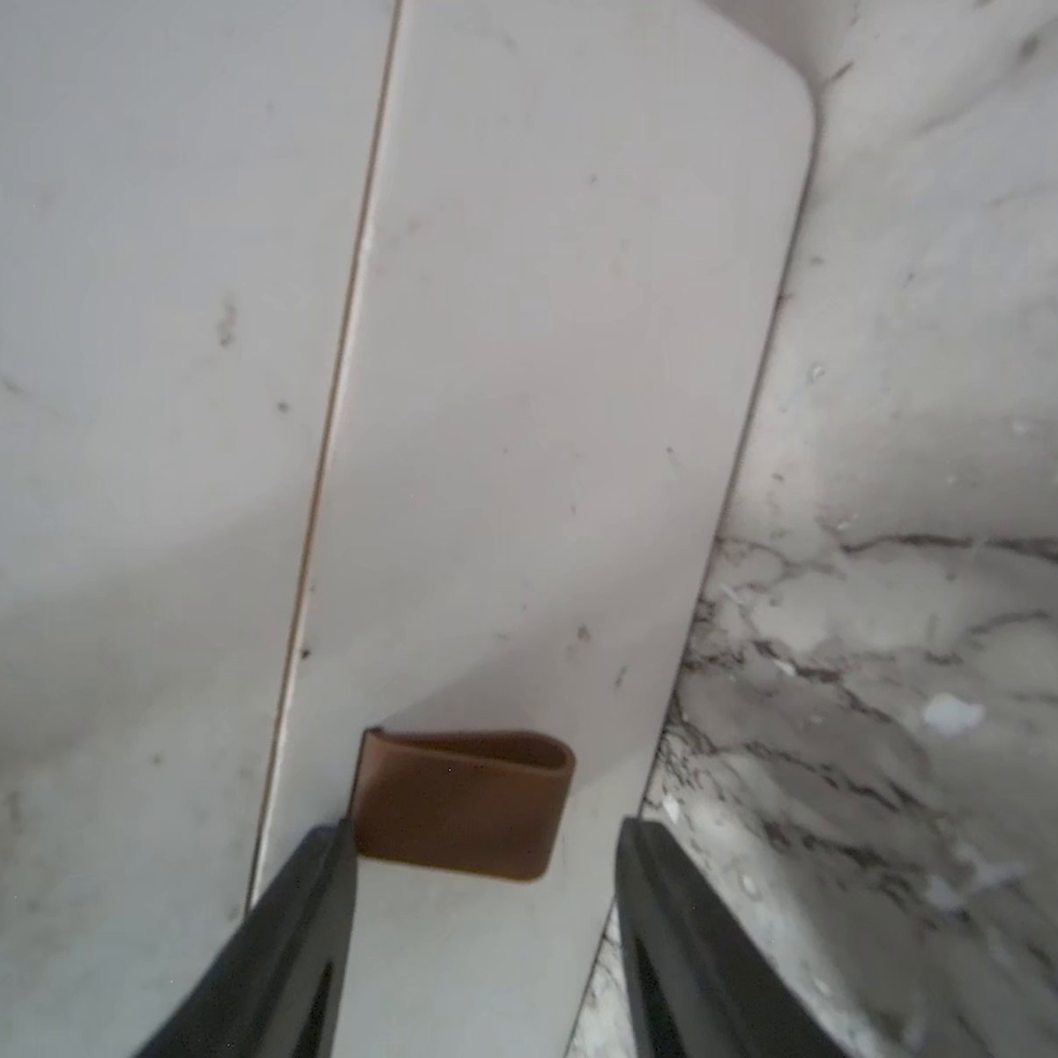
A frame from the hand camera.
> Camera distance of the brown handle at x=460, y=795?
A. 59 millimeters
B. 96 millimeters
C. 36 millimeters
B.
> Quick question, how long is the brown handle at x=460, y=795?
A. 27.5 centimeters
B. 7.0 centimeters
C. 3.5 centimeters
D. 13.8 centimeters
C.
